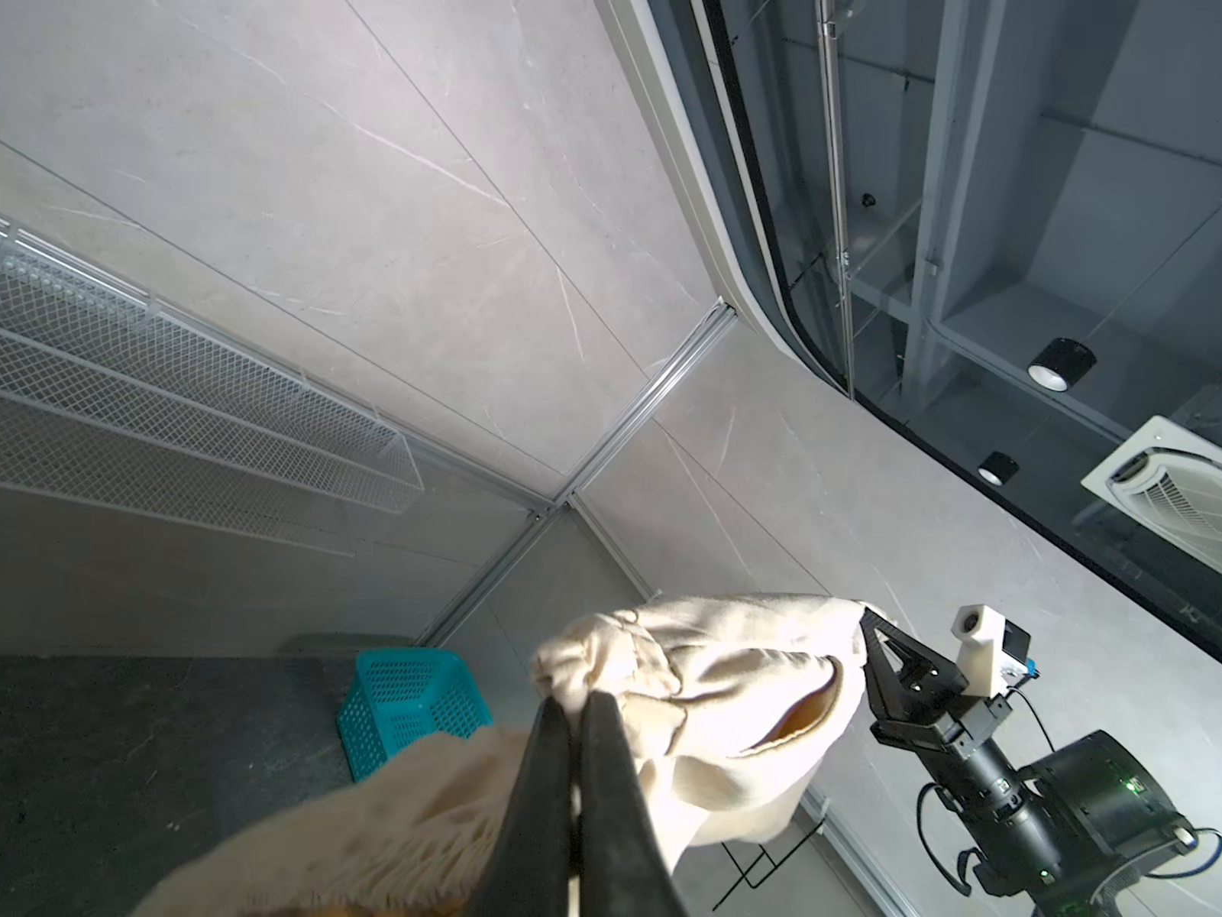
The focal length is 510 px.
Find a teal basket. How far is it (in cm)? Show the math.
Pixel: (408, 706)
Opposite edges: (337, 726), (470, 671)
Apparent size = √((470 − 337)² + (726 − 671)²) = 144 px
True size ≈ 23.8 cm
Depth = focal length × true size / apparent size = 510 × 23.8 / 144 = 84.3 cm
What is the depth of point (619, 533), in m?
0.966
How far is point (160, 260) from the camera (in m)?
0.459
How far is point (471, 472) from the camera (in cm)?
85.7
